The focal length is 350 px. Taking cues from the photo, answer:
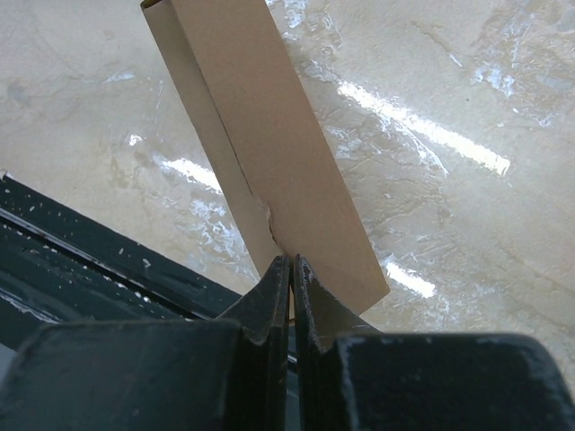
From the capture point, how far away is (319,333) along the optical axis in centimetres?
7.2

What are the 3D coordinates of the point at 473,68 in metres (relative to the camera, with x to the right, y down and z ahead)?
(0.121, -0.103, 0.236)

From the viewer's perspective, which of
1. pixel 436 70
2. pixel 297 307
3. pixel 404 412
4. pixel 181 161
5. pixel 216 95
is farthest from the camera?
pixel 181 161

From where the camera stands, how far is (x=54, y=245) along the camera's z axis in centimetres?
30.7

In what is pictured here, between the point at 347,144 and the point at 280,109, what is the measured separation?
0.108m

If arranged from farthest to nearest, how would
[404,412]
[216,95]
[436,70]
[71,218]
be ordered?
[71,218] → [436,70] → [216,95] → [404,412]

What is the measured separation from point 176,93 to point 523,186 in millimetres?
262

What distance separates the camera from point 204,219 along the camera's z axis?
0.283m

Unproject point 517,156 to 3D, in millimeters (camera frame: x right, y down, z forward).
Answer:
(154, -45, 243)

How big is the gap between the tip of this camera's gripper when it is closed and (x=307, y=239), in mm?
17

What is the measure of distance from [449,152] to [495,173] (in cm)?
3.6

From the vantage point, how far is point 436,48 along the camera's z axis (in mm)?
237

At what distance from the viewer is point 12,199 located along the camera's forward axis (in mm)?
305

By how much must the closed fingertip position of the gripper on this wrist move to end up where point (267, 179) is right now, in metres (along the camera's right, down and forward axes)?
(-0.011, -0.036, 0.008)

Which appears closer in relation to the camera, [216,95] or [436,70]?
[216,95]

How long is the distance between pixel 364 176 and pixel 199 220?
0.438 ft

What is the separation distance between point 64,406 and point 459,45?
27.8 centimetres

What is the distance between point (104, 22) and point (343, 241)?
25.1 centimetres

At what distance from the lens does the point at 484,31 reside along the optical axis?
0.760ft

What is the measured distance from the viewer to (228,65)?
156 millimetres

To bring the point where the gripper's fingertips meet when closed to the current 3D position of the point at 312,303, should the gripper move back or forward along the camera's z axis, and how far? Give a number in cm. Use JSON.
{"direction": "back", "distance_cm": 5.6}

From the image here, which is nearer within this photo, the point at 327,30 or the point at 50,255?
the point at 327,30

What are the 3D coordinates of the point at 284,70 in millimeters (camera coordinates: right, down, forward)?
(-5, -69, 162)

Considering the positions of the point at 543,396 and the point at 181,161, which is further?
the point at 181,161

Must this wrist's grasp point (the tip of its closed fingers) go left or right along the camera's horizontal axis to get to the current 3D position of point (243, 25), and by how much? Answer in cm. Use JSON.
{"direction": "left", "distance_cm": 2.2}

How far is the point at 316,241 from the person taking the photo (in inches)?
6.40

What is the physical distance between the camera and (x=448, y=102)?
9.56 inches
